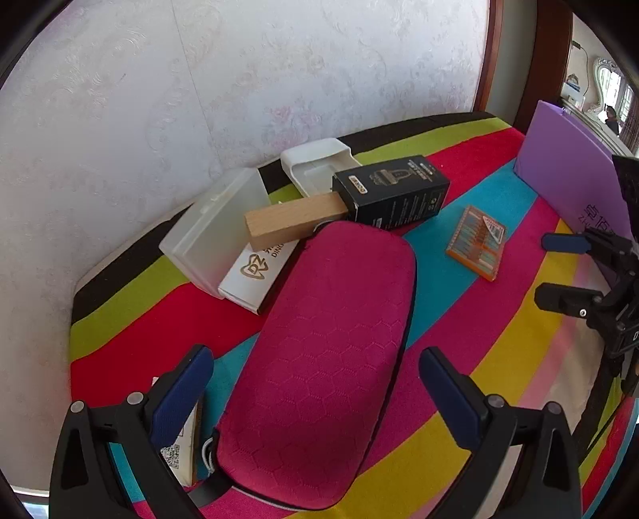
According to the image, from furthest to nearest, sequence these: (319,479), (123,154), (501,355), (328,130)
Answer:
(328,130)
(123,154)
(501,355)
(319,479)

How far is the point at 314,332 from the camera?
0.102m

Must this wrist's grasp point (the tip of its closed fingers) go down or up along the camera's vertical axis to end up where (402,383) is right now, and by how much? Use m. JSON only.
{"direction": "down", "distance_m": 0.027}

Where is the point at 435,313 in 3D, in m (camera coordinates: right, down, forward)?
(0.077, 0.025, 0.146)

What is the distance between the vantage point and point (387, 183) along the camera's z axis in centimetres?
15.2

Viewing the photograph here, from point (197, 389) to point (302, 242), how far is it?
109 millimetres

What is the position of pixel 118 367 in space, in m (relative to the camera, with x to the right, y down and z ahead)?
(-0.152, 0.071, 0.134)

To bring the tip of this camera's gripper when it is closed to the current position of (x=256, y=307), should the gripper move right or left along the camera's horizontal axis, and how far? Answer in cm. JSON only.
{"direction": "left", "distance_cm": 3.4}

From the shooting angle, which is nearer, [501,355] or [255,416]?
[255,416]

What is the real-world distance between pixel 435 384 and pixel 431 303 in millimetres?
74

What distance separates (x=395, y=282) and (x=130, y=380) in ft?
0.625

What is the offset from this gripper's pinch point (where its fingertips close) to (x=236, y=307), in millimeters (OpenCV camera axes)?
(-52, -13, 25)

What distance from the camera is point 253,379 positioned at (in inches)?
3.68

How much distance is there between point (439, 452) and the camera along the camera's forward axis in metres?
0.100

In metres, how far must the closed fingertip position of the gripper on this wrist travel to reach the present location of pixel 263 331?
0.031

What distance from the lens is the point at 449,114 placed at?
1.047 feet

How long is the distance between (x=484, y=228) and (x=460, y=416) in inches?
6.67

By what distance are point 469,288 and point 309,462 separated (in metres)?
0.151

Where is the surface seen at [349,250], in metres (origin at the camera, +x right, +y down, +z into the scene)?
(0.017, -0.013, 0.124)

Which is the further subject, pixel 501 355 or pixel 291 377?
pixel 501 355

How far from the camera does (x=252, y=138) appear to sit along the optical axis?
22.7 centimetres

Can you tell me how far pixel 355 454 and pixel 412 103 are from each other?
0.427 metres

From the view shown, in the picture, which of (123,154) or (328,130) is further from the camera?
(328,130)

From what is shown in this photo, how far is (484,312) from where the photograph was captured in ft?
0.463

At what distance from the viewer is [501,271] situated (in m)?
0.156

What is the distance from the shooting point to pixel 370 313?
108mm

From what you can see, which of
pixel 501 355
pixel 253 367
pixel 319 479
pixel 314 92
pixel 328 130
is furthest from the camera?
pixel 328 130
